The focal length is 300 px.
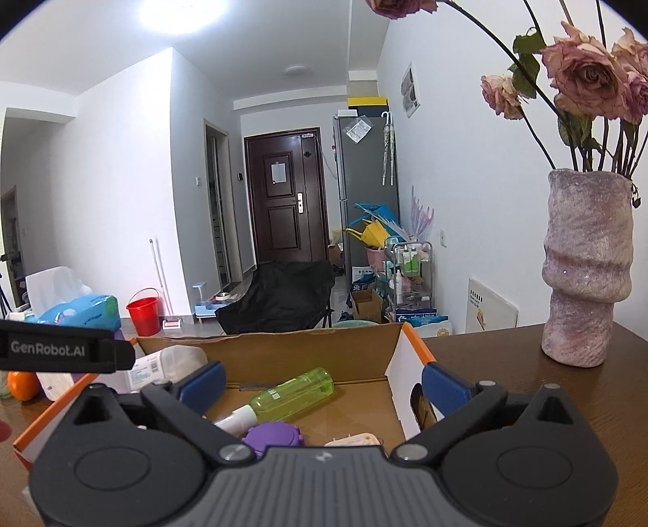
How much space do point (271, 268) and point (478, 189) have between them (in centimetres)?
111.3

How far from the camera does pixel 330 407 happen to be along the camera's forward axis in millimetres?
291

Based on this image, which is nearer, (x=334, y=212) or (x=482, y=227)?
(x=482, y=227)

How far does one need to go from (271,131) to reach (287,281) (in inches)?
135.40

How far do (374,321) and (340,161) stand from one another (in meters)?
1.53

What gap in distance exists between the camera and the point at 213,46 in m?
2.06

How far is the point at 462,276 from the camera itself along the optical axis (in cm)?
135.7

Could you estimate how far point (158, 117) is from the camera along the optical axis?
6.739 ft

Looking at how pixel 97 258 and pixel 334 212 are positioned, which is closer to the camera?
pixel 97 258

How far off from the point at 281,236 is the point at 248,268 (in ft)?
2.31

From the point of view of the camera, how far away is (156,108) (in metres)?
2.03

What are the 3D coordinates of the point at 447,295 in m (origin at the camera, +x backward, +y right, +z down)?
(-1.576, 0.675, 0.016)

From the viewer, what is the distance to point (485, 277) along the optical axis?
43.46 inches

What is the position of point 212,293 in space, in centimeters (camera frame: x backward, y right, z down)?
(-311.9, -122.1, 0.6)

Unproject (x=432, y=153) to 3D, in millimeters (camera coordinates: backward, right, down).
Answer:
(-1571, 633, -820)

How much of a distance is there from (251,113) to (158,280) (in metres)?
3.02

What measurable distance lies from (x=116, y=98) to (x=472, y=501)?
3453mm

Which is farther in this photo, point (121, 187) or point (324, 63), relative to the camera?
point (324, 63)

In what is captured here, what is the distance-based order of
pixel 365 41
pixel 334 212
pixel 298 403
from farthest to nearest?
pixel 334 212 → pixel 365 41 → pixel 298 403

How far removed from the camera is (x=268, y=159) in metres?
4.17

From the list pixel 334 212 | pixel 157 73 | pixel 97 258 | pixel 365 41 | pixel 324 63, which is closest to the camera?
pixel 157 73

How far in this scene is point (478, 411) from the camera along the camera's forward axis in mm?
71

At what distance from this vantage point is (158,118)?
2.06 m
